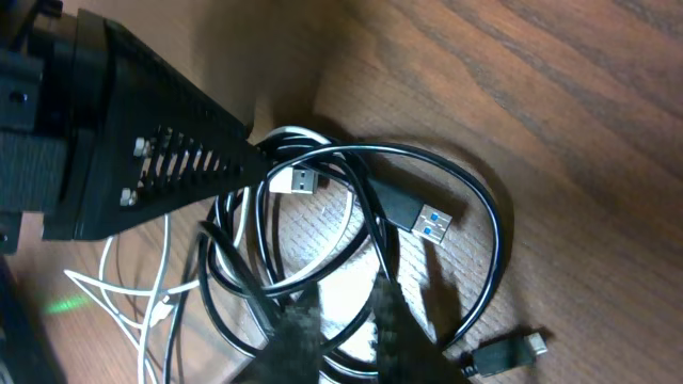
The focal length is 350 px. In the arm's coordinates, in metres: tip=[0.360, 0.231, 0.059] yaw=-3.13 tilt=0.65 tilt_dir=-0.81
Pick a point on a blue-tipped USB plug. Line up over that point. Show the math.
Blue-tipped USB plug: pixel (422, 218)
Spot straight below the gripper: (408, 273)
Error right in the picture ≈ 0.009 m
Error up in the picture ≈ 0.025 m
Picture right, in the arm's axes = (cos(yaw), sin(yaw)) = (cos(-3.13), sin(-3.13)) = (-1.000, -0.012)
Picture up, in the arm's axes = (-sin(yaw), cos(yaw)) = (0.012, -1.000)
Move = error right × picture right + error up × picture up = 0.009 × (-1.000, -0.012) + 0.025 × (0.012, -1.000) = (-0.009, -0.025) m
Goal = tip + move = (0.360, 0.231) + (-0.009, -0.025) = (0.351, 0.206) m
Length of the move = √((-0.009)² + (-0.025)²) = 0.027 m
Lined up before moving (within 0.02 m)? 0.027 ≥ 0.02, so no
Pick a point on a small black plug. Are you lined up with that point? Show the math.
Small black plug: pixel (507, 350)
Spot straight below the gripper: (408, 273)
Error right in the picture ≈ 0.040 m
Error up in the picture ≈ -0.024 m
Picture right, in the arm's axes = (cos(yaw), sin(yaw)) = (cos(-3.13), sin(-3.13)) = (-1.000, -0.012)
Picture up, in the arm's axes = (-sin(yaw), cos(yaw)) = (0.012, -1.000)
Move = error right × picture right + error up × picture up = 0.040 × (-1.000, -0.012) + (-0.024) × (0.012, -1.000) = (-0.040, 0.024) m
Goal = tip + move = (0.360, 0.231) + (-0.040, 0.024) = (0.320, 0.255) m
Length of the move = √((-0.040)² + 0.024²) = 0.047 m
Lined up (within 0.02 m)? 0.047 ≥ 0.02, so no
